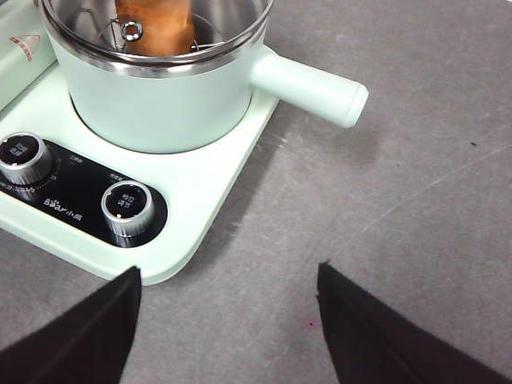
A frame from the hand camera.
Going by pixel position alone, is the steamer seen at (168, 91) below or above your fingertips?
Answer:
above
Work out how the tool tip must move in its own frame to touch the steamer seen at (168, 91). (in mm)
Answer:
left by 39, up by 31, forward by 159
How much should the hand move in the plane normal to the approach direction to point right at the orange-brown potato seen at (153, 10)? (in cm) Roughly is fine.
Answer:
left by 5, up by 8
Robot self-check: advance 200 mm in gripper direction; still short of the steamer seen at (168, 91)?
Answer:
no
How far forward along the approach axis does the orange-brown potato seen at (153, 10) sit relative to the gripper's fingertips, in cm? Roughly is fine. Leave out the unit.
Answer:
19
